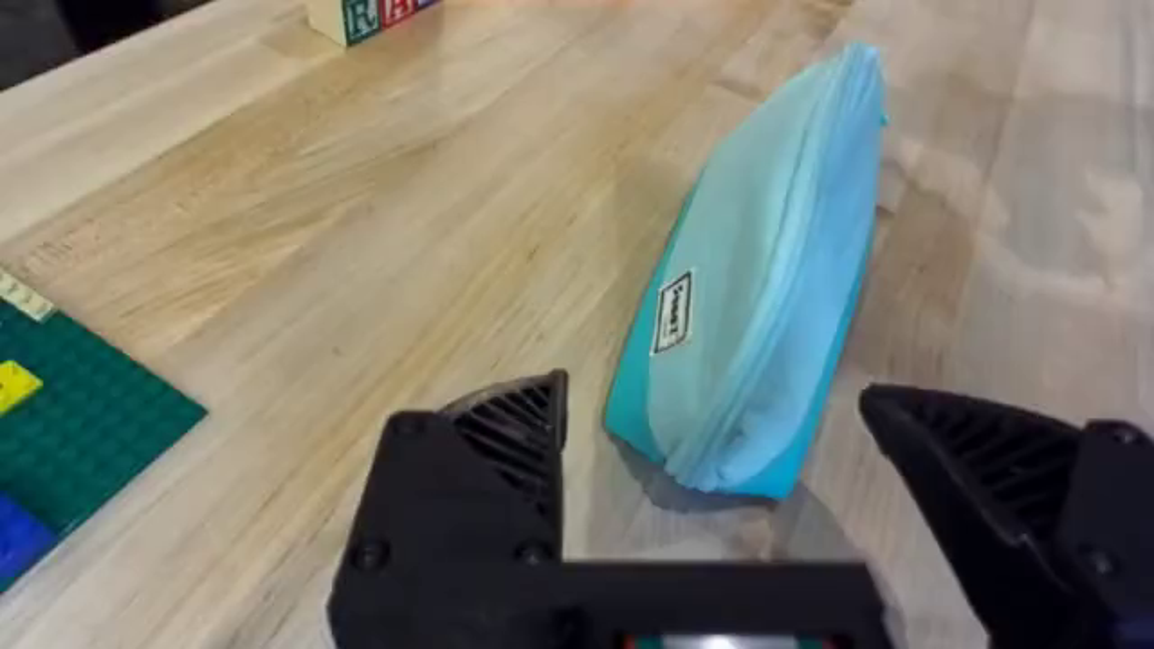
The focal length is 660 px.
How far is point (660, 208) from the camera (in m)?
0.343
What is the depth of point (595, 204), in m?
0.338
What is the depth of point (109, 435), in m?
0.226
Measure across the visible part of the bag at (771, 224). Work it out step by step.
True span ≈ 19.0 cm
Edges: (681, 509), (824, 60)
Span in the image = √((824 - 681)² + (509 - 60)²) = 471 px
